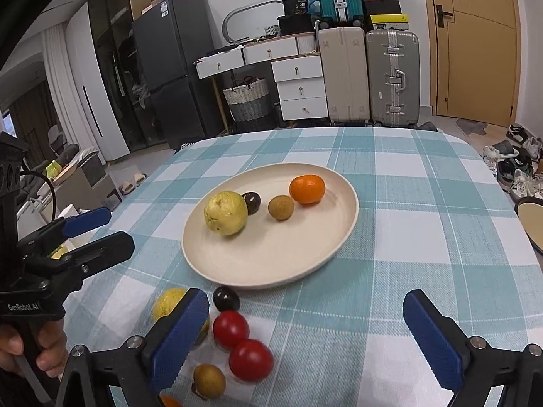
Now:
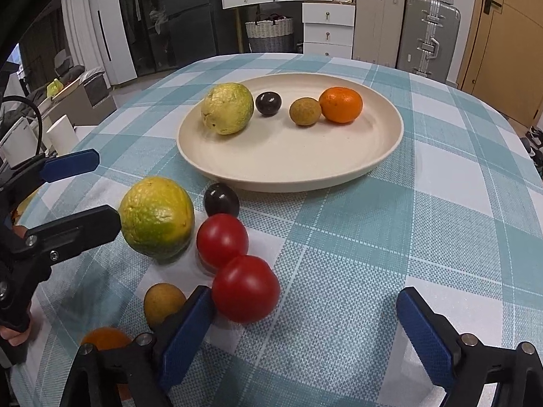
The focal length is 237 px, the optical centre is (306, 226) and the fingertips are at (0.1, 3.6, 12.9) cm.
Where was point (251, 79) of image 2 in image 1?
[233, 179]
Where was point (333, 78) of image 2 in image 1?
[300, 165]
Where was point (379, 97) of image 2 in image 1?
[338, 176]
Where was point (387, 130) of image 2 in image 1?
[347, 208]
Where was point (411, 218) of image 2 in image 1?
[371, 287]
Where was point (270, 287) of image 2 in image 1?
[267, 357]
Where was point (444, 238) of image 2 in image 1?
[400, 297]
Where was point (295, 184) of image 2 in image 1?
[278, 281]
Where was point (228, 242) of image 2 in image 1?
[235, 331]
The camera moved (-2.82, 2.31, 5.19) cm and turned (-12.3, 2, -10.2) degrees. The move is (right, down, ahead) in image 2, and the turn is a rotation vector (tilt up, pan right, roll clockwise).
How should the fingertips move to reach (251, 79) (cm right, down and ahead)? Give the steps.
Same point in image 1: (233, 179)
Lens distortion: too large to triangulate
Estimated depth ≈ 22.9 cm
Right of the camera ≈ -6.2 cm
Down from the camera ≈ -16.9 cm
Offset = (right, down, depth) - fingertips = (-6.2, -16.9, 22.9) - (0.1, 3.6, 12.9) = (-6.3, -20.5, 10.0) cm
Between the fingers? no
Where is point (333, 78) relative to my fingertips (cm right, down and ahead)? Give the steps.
Same point in image 1: (300, 165)
Lens distortion: too large to triangulate
Estimated depth ≈ 23.1 cm
Right of the camera ≈ 3.1 cm
Down from the camera ≈ -16.9 cm
Offset = (right, down, depth) - fingertips = (3.1, -16.9, 23.1) - (0.1, 3.6, 12.9) = (3.0, -20.5, 10.2) cm
Between the fingers? no
